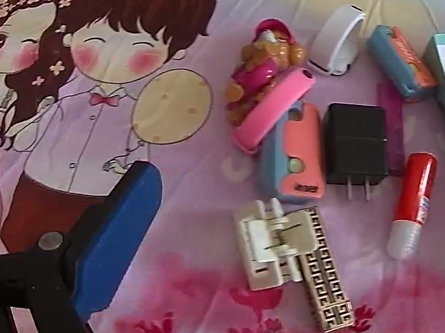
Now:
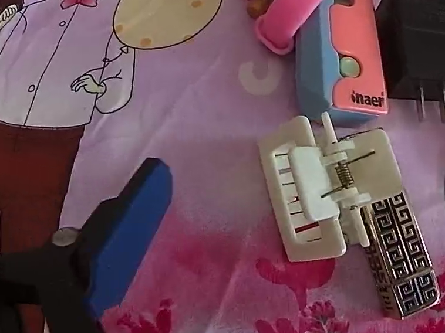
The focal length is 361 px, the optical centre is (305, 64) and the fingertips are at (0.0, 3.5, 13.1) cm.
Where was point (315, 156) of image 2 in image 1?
[263, 226]
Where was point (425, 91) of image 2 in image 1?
[352, 181]
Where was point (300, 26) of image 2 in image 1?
[263, 136]
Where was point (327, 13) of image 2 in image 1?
[282, 127]
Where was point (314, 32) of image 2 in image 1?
[272, 141]
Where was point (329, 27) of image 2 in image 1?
[282, 138]
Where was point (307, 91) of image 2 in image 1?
[264, 182]
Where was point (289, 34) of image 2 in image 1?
[255, 141]
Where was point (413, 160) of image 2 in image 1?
[342, 227]
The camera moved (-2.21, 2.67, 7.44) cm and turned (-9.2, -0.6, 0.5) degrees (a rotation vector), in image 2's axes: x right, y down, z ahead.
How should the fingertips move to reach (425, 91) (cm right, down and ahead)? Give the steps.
In image 1: (352, 181)
Lens distortion: small
Without the rotation = (352, 181) rotated by (9.2, 0.6, -0.5) degrees = (355, 119)
Disparity in x = 355 − 425 = -70 px
Pixels from centre = 355 − 305 = 50 px
Depth = (focal length × move right − pixels from centre × move ahead) / disparity = (361 × (-2.21) − 50 × 7.44) / (-70) = (-797.81 − 372) / (-70) = -1169.81 / (-70) = 16.7 cm
Right of the camera ≈ 5.8 cm
Down from the camera ≈ 1.3 cm
From the fingertips = (right, down, depth) − fingertips = (5.8, 1.3, 16.7) − (0.0, 3.5, 13.1) = (5.8, -2.2, 3.6) cm
Between the fingers? no
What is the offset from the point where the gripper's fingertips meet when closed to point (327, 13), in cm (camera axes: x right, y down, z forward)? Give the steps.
In image 1: (282, 127)
Lens distortion: small
Without the rotation = (282, 127) rotated by (9.2, 0.6, -0.5) degrees = (286, 69)
Disparity in y = 69 − 13 = 56 px
Pixels from centre = 69 − 64 = 5 px
Depth = (focal length × move down − pixels from centre × move ahead) / disparity = (361 × 2.67 − 5 × 7.44) / 56 = (963.87 − 37.2) / 56 = 926.67 / 56 = 16.5 cm
Right of the camera = (x − centre x) × depth / focal length = (327 − 305) × 16.5 / 361 = 1.0 cm
Down from the camera = (y − centre y) × depth / focal length = (13 − 64) × 16.5 / 361 = -2.3 cm
From the fingertips = (right, down, depth) − fingertips = (1.0, -2.3, 16.5) − (0.0, 3.5, 13.1) = (1.0, -5.8, 3.4) cm
Between the fingers? no
